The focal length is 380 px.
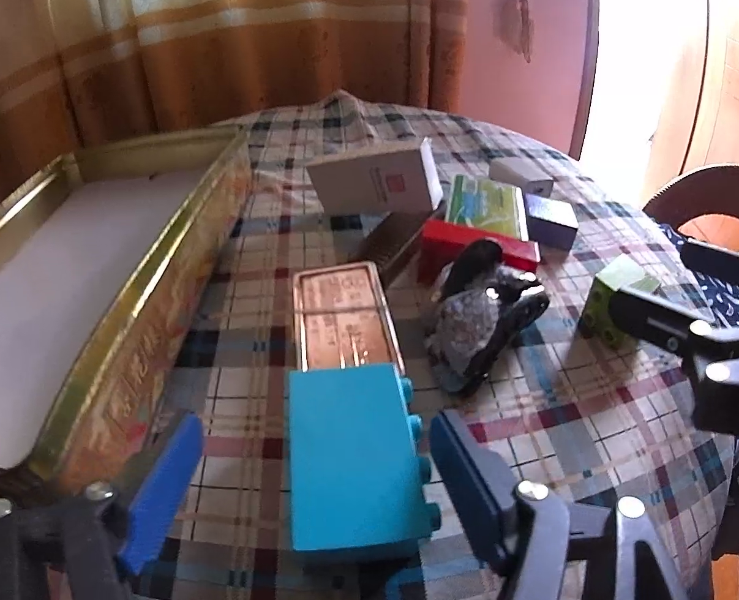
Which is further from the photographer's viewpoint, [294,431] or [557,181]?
[557,181]

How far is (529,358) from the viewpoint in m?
0.171

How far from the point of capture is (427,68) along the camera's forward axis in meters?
0.615

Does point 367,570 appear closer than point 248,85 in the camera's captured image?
Yes

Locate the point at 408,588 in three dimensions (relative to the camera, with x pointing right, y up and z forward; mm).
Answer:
(16, -90, 93)

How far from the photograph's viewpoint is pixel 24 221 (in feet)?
0.690

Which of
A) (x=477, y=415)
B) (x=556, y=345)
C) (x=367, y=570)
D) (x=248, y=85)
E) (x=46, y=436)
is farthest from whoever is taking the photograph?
(x=248, y=85)

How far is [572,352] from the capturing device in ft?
0.570

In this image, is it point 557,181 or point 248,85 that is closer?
point 557,181

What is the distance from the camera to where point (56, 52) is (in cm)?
40.1

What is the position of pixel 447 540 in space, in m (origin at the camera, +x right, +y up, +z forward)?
(0.030, -0.080, 0.107)

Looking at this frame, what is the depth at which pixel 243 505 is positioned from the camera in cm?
11.3

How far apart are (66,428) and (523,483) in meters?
0.123

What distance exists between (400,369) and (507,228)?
0.118 meters

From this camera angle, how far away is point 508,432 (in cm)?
14.1

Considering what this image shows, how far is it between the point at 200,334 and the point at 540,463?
169 millimetres

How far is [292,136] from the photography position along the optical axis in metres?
0.376

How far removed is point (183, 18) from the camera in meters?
0.477

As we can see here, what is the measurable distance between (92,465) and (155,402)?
0.049 m

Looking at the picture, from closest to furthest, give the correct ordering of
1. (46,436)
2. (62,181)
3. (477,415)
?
(46,436) < (477,415) < (62,181)

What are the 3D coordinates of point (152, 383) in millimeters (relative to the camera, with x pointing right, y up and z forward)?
(-88, -34, 131)

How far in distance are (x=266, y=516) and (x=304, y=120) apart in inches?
16.32

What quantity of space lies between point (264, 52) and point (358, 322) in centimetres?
64.6
